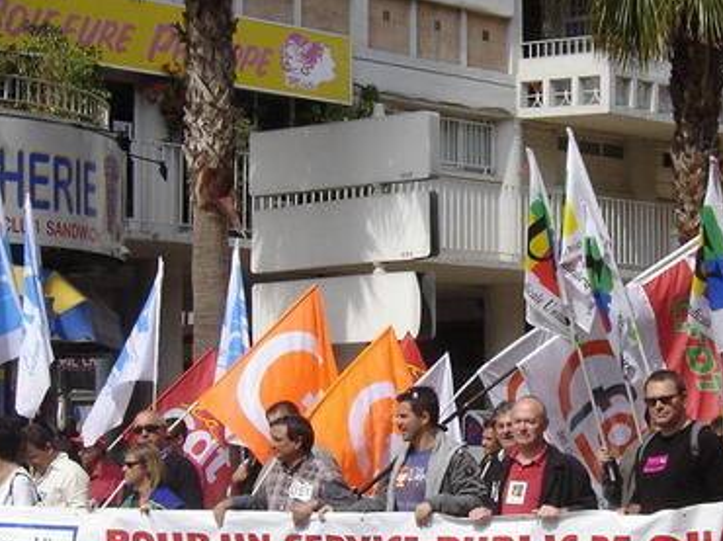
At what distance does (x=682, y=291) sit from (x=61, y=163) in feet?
33.3

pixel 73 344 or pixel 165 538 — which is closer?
pixel 165 538

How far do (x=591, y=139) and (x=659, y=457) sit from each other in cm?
2250

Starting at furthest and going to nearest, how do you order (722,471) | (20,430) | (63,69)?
(63,69) > (20,430) > (722,471)

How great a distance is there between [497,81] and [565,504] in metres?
20.9

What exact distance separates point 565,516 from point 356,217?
10.9 meters

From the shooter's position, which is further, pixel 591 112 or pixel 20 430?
pixel 591 112

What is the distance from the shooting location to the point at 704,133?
18187 mm

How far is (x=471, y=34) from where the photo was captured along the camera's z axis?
2911cm

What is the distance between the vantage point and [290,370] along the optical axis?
12.6 m

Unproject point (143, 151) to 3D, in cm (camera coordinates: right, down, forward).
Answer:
(-290, -158, 2446)

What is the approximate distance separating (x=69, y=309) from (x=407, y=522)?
1119cm

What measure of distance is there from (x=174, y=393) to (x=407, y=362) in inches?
76.0

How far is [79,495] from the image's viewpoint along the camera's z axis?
1105 centimetres

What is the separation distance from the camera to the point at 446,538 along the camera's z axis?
906 cm

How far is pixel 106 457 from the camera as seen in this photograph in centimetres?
1470

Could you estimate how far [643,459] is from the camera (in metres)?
8.85

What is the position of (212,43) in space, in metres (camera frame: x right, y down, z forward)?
(-1.41, -2.16, 17.47)

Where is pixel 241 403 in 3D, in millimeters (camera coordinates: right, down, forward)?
(-825, 920, 12444)

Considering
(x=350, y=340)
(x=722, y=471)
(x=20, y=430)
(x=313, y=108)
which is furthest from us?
(x=313, y=108)

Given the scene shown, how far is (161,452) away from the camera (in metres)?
10.7

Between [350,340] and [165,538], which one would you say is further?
[350,340]

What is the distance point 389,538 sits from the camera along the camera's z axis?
30.4 ft
